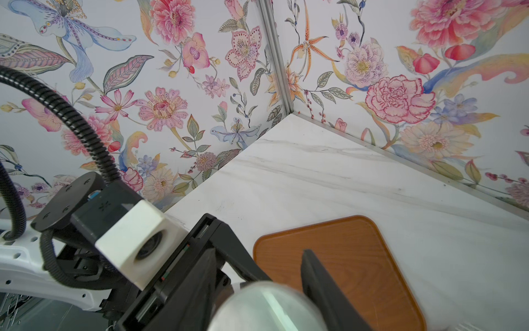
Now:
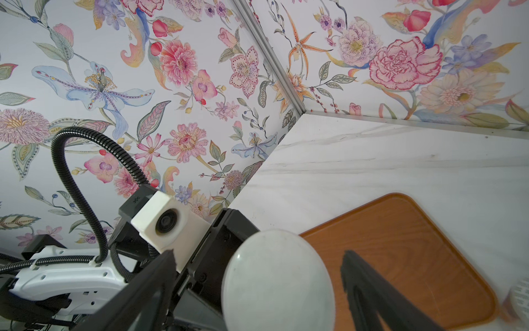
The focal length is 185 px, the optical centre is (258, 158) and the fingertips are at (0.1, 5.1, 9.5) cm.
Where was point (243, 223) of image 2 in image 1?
[231, 241]
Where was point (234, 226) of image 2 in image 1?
[221, 244]
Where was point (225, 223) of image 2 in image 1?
[210, 238]
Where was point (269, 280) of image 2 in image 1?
out of view
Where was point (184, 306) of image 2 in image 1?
out of view
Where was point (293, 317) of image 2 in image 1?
out of view
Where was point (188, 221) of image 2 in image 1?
[174, 241]
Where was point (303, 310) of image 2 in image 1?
out of view
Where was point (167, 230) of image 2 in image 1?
[147, 255]
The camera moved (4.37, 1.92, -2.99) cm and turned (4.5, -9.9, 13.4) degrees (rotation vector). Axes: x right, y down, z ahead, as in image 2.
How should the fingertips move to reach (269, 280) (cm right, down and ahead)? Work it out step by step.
Match in image 1: out of view, so can't triangulate
Estimated depth ≈ 8.5 cm
Right of the camera ≈ 0.5 cm
Down from the camera ≈ 5.2 cm
Offset = (right, down, depth) - fingertips = (0.5, 5.2, 8.5) - (0.1, 5.1, 9.5) = (0.4, 0.1, -1.0) cm
Between the fingers? yes
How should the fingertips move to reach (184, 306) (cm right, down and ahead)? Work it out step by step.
Match in image 1: out of view, so can't triangulate
Estimated depth ≈ 15.1 cm
Right of the camera ≈ -6.1 cm
Down from the camera ≈ 11.2 cm
Offset = (right, down, depth) - fingertips = (-6.1, 11.2, 15.1) - (0.1, 5.1, 9.5) = (-6.2, 6.1, 5.6) cm
Between the fingers? no
